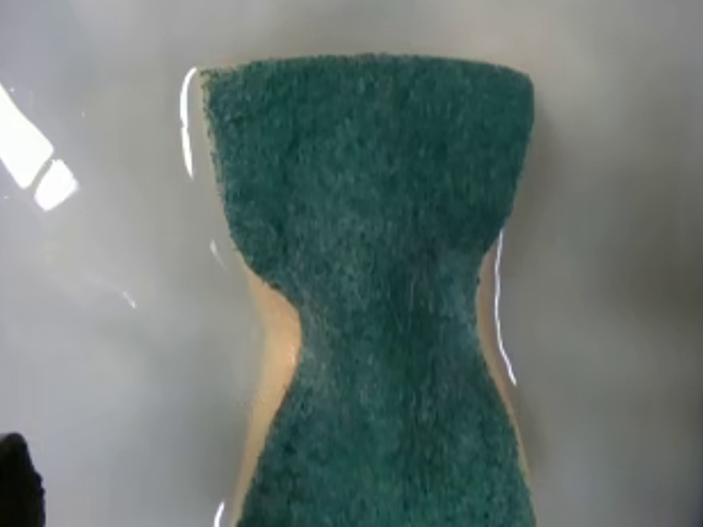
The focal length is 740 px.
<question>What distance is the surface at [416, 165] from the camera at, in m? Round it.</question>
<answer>It's 0.12 metres away.</answer>
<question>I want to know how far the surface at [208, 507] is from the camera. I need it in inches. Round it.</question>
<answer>About 6 inches from the camera.</answer>
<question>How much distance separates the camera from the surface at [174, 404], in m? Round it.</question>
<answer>It's 0.15 metres away.</answer>
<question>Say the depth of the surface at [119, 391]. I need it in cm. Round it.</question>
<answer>It's roughly 15 centimetres from the lens.</answer>
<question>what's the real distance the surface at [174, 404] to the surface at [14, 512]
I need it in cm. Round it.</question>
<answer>Around 5 centimetres, point to point.</answer>
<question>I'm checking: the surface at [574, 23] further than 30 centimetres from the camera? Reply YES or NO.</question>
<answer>NO.</answer>
